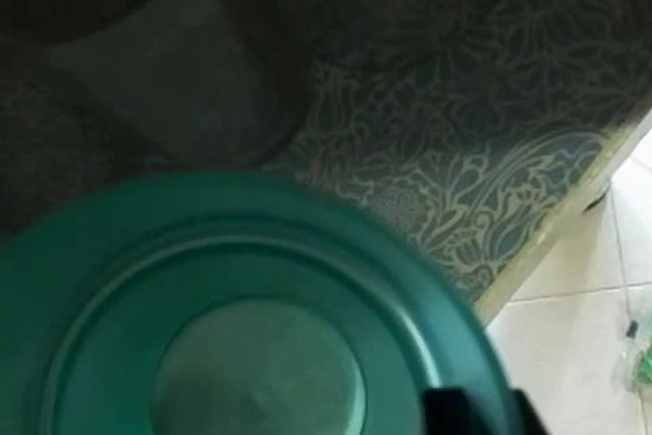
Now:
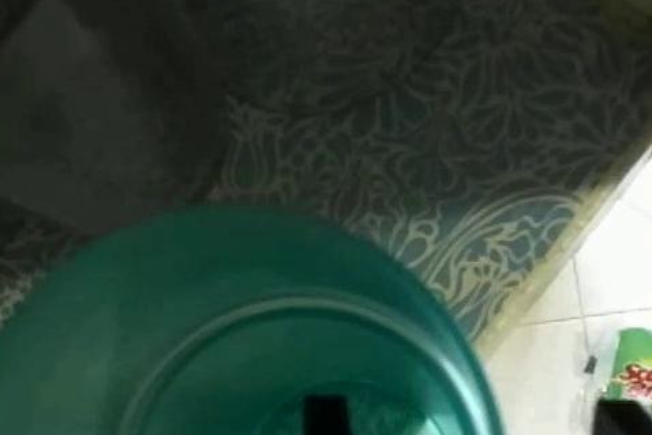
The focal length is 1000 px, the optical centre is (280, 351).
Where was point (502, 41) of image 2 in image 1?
[542, 7]
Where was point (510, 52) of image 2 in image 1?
[549, 16]
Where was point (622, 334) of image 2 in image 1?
out of view
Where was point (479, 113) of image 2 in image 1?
[522, 67]
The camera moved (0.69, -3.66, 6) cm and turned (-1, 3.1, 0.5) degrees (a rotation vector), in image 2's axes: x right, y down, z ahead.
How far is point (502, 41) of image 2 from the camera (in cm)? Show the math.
Match in image 1: (542, 7)
Lens distortion: small
With the camera's turn undone = (542, 7) rotated by (1, -3.1, -0.5) degrees = (483, -10)
Parallax in y = -10 - 41 = -51 px
Pixels from centre = -10 - 351 = -361 px
Depth = (focal length * move down - pixels from centre * move ahead) / parallax = (1000 * (-3.66) - (-361) * 6) / (-51) = (-3660 - (-2166)) / (-51) = -1494 / (-51) = 29.3 cm
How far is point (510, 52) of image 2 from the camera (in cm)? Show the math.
Match in image 1: (549, 16)
Lens distortion: small
With the camera's turn undone = (549, 16) rotated by (1, -3.1, -0.5) degrees = (490, -1)
Parallax in y = -1 - 52 = -53 px
Pixels from centre = -1 - 351 = -352 px
Depth = (focal length * move down - pixels from centre * move ahead) / parallax = (1000 * (-3.66) - (-352) * 6) / (-53) = (-3660 - (-2112)) / (-53) = -1548 / (-53) = 29.2 cm
